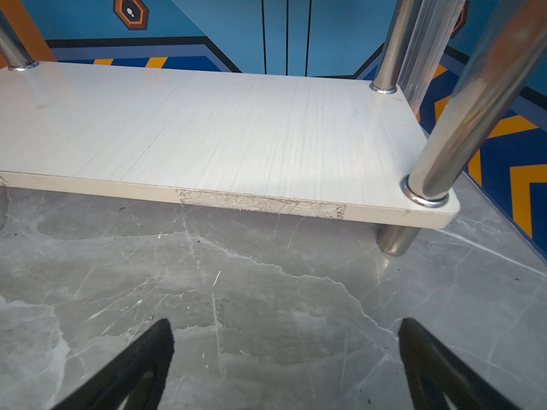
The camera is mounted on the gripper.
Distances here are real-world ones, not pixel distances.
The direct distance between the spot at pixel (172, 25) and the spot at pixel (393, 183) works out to 38.5 centimeters.
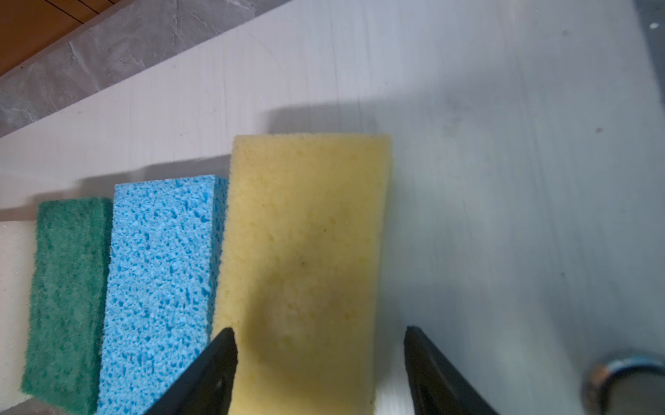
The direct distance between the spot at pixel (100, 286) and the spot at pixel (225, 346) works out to 10.6 centimeters.
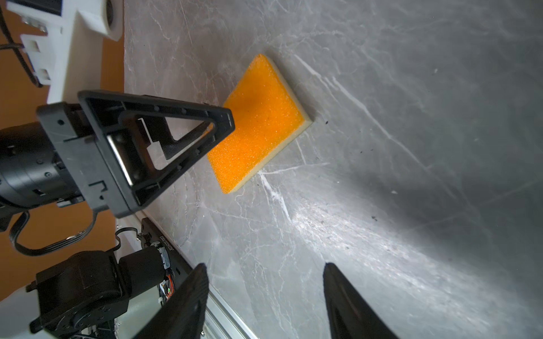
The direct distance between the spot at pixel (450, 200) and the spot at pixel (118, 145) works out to 19.1 centimeters.
